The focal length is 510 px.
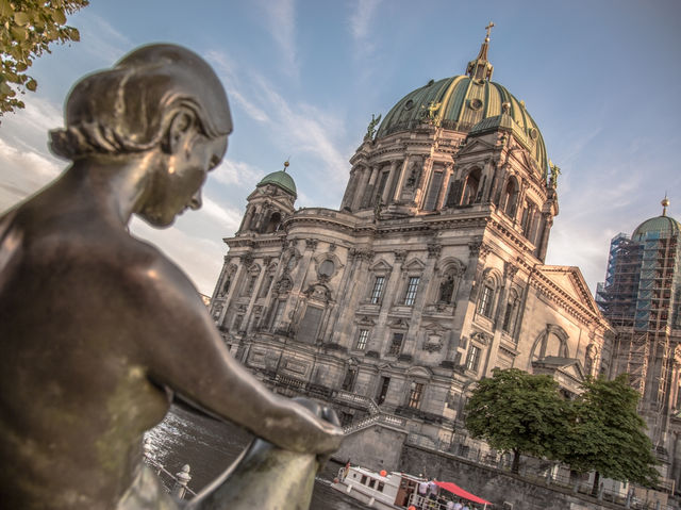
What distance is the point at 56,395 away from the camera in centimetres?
117

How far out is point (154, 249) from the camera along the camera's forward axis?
4.16 ft

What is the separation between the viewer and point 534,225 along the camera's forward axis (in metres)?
44.4

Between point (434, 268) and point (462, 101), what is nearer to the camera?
point (434, 268)

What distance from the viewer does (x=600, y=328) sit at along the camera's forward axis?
48125mm

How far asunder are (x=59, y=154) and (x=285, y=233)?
49.1 meters

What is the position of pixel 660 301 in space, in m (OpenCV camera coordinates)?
(32.92, 4.82, 52.50)

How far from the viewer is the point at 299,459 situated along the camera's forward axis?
150 cm

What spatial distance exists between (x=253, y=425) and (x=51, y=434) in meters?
0.48

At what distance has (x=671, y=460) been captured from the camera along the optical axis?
147 feet

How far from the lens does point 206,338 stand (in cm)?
127

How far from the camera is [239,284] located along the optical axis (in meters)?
54.5

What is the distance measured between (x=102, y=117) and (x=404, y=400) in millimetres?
33027

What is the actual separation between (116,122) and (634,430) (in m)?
29.5

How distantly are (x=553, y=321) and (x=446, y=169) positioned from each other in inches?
627

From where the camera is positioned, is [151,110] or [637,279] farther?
[637,279]

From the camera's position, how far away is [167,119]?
4.66ft

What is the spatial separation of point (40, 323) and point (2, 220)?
0.34 m

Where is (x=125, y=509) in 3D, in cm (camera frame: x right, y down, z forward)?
(-55, 65, 129)

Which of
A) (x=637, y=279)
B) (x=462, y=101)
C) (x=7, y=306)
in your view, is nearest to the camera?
(x=7, y=306)

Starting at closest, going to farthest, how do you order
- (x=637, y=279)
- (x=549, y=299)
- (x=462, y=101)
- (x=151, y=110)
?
(x=151, y=110) → (x=549, y=299) → (x=462, y=101) → (x=637, y=279)

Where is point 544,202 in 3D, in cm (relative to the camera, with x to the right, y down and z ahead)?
(1811, -463, 4531)
